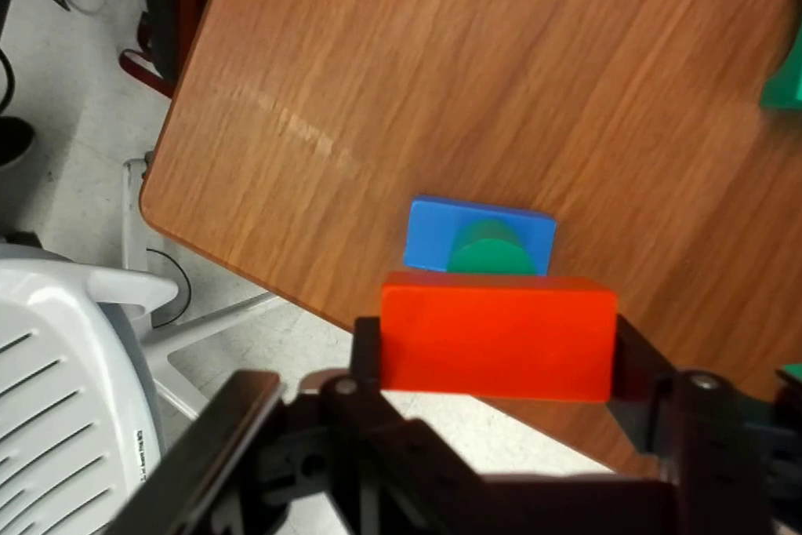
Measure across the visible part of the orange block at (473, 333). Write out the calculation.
Actual span ≈ 5.9 cm
Edge pixels: (381, 329), (613, 341)
Span in pixels = √((613 − 381)² + (341 − 329)²) = 232 px
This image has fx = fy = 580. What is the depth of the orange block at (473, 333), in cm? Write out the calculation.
Depth = focal length × actual span ÷ span in pixels = 580 × 5.9 ÷ 232 = 14.8 cm
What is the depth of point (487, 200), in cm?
25.6
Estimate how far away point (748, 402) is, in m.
0.12
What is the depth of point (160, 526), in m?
0.08
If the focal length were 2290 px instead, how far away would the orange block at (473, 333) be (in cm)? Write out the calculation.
Depth = focal length × actual span ÷ span in pixels = 2290 × 5.9 ÷ 232 = 58.2 cm
